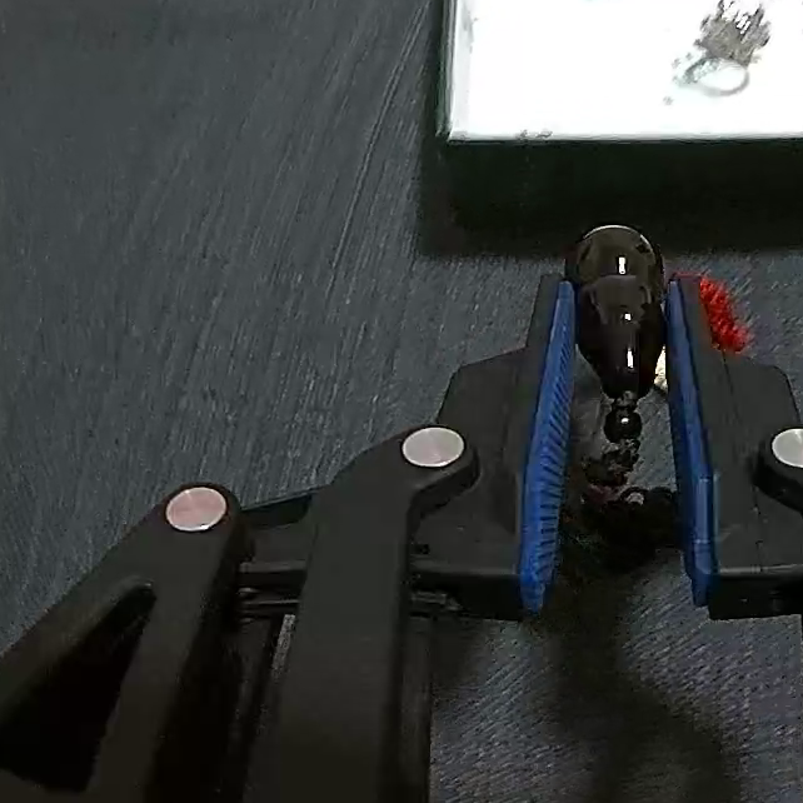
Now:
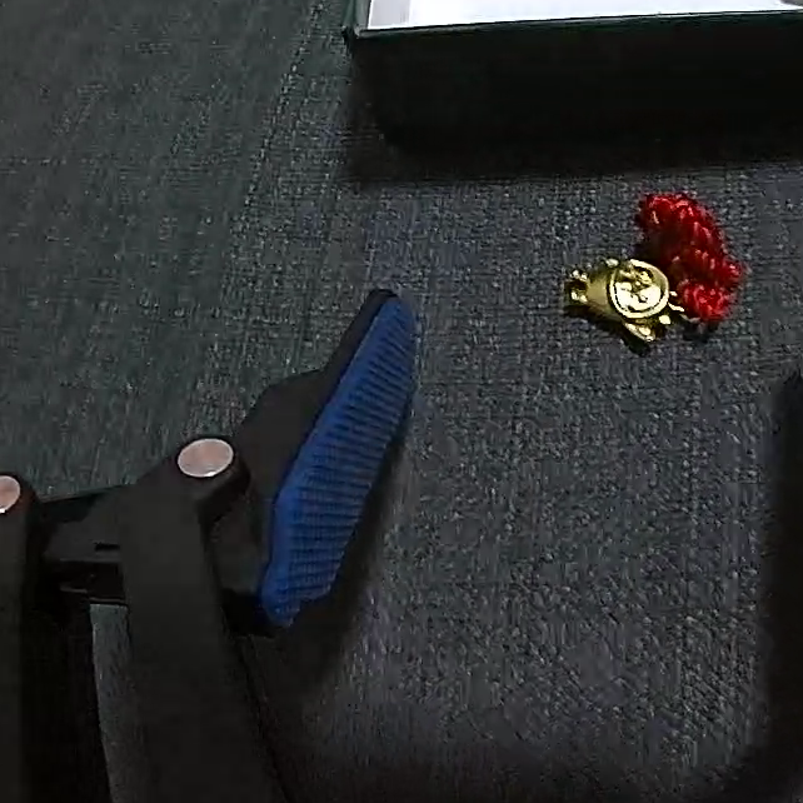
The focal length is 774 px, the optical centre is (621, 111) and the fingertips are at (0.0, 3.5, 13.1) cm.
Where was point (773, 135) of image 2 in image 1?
[771, 225]
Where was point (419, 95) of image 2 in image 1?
[493, 185]
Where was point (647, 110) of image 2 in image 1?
[674, 204]
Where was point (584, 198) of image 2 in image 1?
[618, 274]
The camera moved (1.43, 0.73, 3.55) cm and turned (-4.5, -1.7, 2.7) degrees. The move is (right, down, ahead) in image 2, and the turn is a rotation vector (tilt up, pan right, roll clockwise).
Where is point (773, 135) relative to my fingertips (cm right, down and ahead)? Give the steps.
Match in image 1: (771, 225)
Lens distortion: too large to triangulate
Depth by eye ≈ 16.4 cm
Right of the camera = (x - centre x) · depth / focal length = (773 - 621) · 16.4 / 774 = 3.2 cm
Down from the camera = (y - centre y) · depth / focal length = (135 - 111) · 16.4 / 774 = 0.5 cm
Offset = (right, down, depth) - fingertips = (3.2, 0.5, 16.4) - (0.0, 3.5, 13.1) = (3.2, -3.0, 3.3) cm
Would the fingertips close on that exact spot? no
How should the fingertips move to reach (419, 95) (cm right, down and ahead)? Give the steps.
Match in image 1: (493, 185)
Lens distortion: small
With the camera's turn undone = (493, 185) rotated by (4.5, 1.7, -2.7) degrees = (519, 129)
Disparity in x = 519 - 419 = 100 px
Pixels from centre = 519 - 621 = -102 px
Depth = (focal length · move right - pixels from centre · move ahead) / disparity = (774 · 1.43 - (-102) · 3.55) / 100 = (1106.82 - (-362.1)) / 100 = 1468.92 / 100 = 14.7 cm
Right of the camera = (x - centre x) · depth / focal length = (419 - 621) · 14.7 / 774 = -3.8 cm
Down from the camera = (y - centre y) · depth / focal length = (95 - 111) · 14.7 / 774 = -0.3 cm
Offset = (right, down, depth) - fingertips = (-3.8, -0.3, 14.7) - (0.0, 3.5, 13.1) = (-3.8, -3.8, 1.6) cm
Would the fingertips close on that exact spot? no
